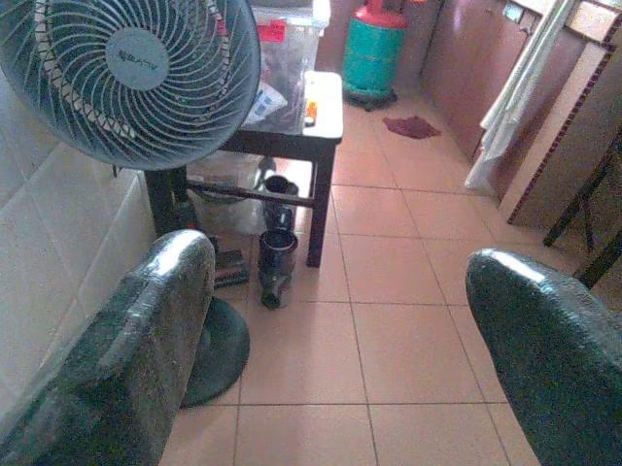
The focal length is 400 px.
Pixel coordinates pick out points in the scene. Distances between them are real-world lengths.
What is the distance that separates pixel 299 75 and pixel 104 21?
43.7cm

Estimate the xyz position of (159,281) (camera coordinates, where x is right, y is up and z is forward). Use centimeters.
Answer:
(-2.9, -0.9, 7.4)

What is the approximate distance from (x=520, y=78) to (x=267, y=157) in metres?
0.869

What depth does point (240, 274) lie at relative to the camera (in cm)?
103.8

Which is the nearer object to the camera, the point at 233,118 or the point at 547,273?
the point at 547,273

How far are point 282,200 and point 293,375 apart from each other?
1.370 feet

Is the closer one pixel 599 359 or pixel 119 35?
pixel 599 359

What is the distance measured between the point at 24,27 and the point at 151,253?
1.380 feet

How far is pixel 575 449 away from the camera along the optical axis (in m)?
0.065

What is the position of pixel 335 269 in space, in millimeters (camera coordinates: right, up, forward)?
(60, -108, 1138)

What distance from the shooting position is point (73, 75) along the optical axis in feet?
1.317

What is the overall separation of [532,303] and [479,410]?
37.44 inches

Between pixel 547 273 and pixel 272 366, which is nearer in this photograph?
pixel 547 273

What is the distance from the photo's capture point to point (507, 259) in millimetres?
87

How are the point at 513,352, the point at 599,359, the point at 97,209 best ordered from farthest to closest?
1. the point at 97,209
2. the point at 513,352
3. the point at 599,359

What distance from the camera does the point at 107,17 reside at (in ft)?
1.236

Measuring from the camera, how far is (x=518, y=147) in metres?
1.404

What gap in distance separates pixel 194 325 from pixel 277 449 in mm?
799

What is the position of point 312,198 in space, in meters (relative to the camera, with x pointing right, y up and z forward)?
(-0.006, 0.083, 0.986)

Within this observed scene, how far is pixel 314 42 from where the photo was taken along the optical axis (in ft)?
2.362

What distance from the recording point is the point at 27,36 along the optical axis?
375 millimetres

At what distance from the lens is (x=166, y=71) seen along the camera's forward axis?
40.7 centimetres

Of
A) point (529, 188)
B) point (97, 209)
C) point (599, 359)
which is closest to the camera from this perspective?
point (599, 359)
